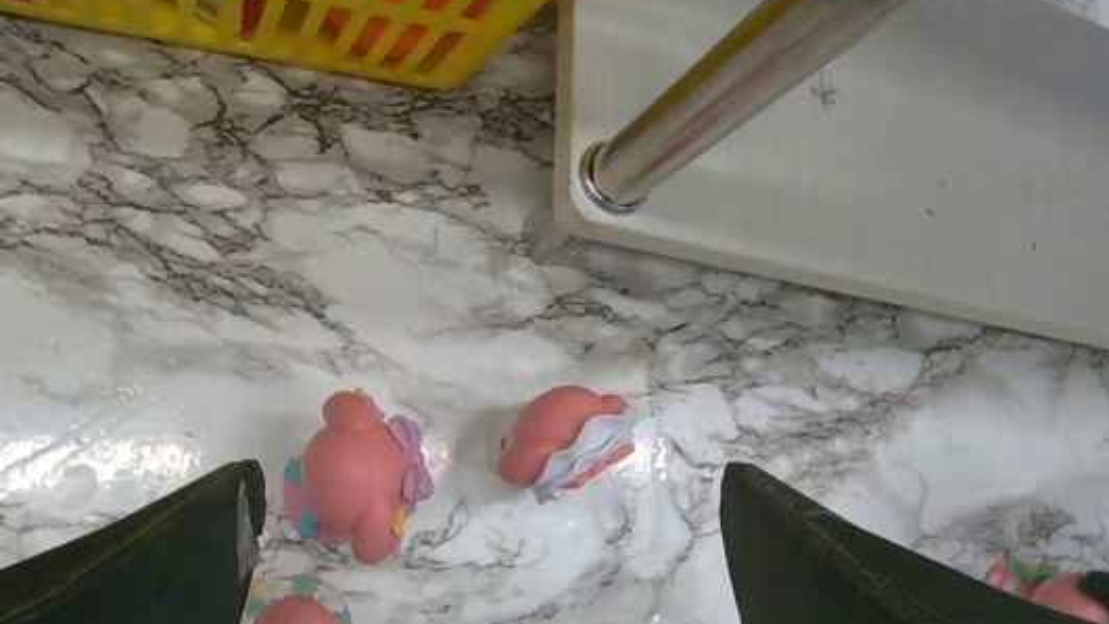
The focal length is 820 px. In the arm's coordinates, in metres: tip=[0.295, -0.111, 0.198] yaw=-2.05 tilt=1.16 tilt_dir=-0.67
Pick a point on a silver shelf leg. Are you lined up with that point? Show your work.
Silver shelf leg: pixel (790, 59)
Where the gripper would land if it went straight down: (336, 532)
Error right in the picture ≈ 0.085 m
Error up in the picture ≈ 0.118 m
Picture right, in the arm's axes = (cos(yaw), sin(yaw)) = (cos(-2.05), sin(-2.05)) = (-0.461, -0.887)
Picture up, in the arm's axes = (-sin(yaw), cos(yaw)) = (0.887, -0.461)
Move = error right · picture right + error up · picture up = 0.085 · (-0.461, -0.887) + 0.118 · (0.887, -0.461) = (0.065, -0.130) m
New position = tip + move = (0.295, -0.111) + (0.065, -0.130) = (0.360, -0.241) m
Distance to move = √(0.065² + (-0.130)²) = 0.145 m
Lined up (within 0.02 m)? 0.145 ≥ 0.02, so no
